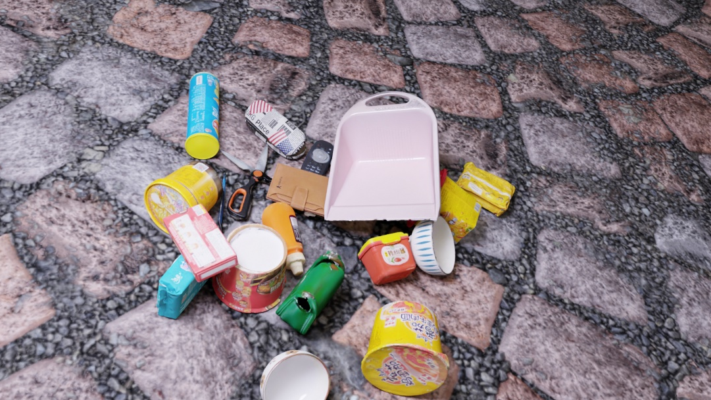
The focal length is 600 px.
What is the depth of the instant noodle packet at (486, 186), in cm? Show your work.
Edge pixels: (459, 177), (509, 203)
Real span ≈ 12.7 cm
Span in the image = √((509 - 459)² + (203 - 177)²) = 56 px
Distance = focal length × real span / span in the image = 600 × 12.7 / 56 = 136.1 cm
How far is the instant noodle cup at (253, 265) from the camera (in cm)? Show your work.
Edge pixels: (249, 223), (249, 312)
Real span ≈ 15.9 cm
Span in the image = 312 - 223 = 89 px
Distance = focal length × real span / span in the image = 600 × 15.9 / 89 = 107.2 cm
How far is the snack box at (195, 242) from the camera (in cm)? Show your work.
Edge pixels: (184, 211), (219, 272)
Real span ≈ 11.9 cm
Span in the image = √((219 - 184)² + (272 - 211)²) = 70 px
Distance = focal length × real span / span in the image = 600 × 11.9 / 70 = 102.0 cm
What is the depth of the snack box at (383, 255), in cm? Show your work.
Edge pixels: (358, 257), (410, 243)
Real span ≈ 10.3 cm
Span in the image = √((410 - 358)² + (257 - 243)²) = 54 px
Distance = focal length × real span / span in the image = 600 × 10.3 / 54 = 114.4 cm
